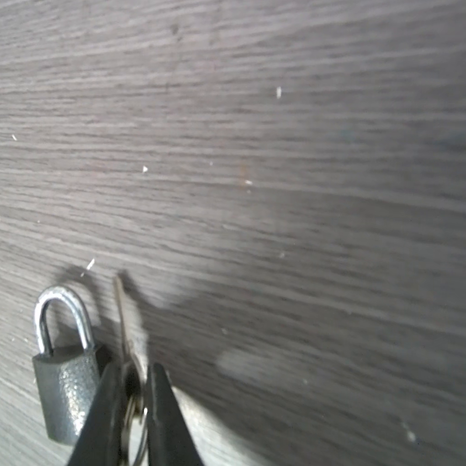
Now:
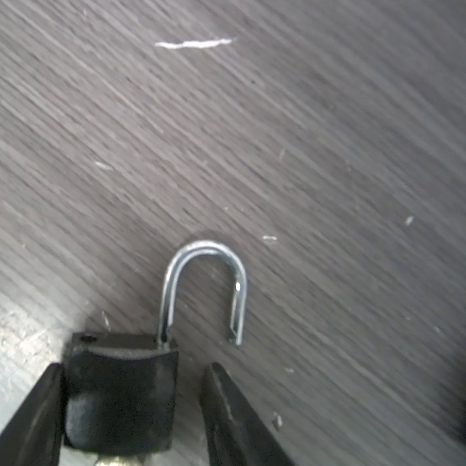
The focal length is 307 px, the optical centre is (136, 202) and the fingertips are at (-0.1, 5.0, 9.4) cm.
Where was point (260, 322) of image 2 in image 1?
out of view
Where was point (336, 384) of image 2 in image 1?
[2, 398]
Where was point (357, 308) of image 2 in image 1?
out of view
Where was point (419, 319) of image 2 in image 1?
[17, 338]
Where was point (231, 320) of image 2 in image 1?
out of view
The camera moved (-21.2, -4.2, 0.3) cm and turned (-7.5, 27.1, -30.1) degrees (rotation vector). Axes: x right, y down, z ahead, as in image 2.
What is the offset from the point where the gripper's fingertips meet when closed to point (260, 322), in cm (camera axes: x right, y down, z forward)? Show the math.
Same point in image 1: out of view, so can't triangulate
Estimated depth: about 9.6 cm
Right of the camera: about 3.9 cm
Down from the camera: about 3.5 cm
From the fingertips = (right, down, depth) - fingertips = (3.9, 3.5, 9.6) - (-0.1, 5.0, 9.4) = (4.0, -1.5, 0.2) cm
Between the fingers? maybe
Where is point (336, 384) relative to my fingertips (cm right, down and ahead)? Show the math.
Same point in image 1: (2, 398)
Lens distortion: small
Without the rotation = (2, 398) rotated by (7.5, -27.1, 30.1) degrees = (-341, 253)
Parallax in x = -341 - 336 = -677 px
Pixels from centre = -341 - 136 = -477 px
Depth = (focal length * move right - pixels from centre * move ahead) / parallax = (307 * (-21.2) - (-477) * 0.3) / (-677) = (-6508.4 - (-143.1)) / (-677) = -6365.3 / (-677) = 9.4 cm
Right of the camera: about 6.2 cm
Down from the camera: about 5.2 cm
From the fingertips = (right, down, depth) - fingertips = (6.2, 5.2, 9.4) - (-0.1, 5.0, 9.4) = (6.3, 0.2, 0.0) cm
Between the fingers? no
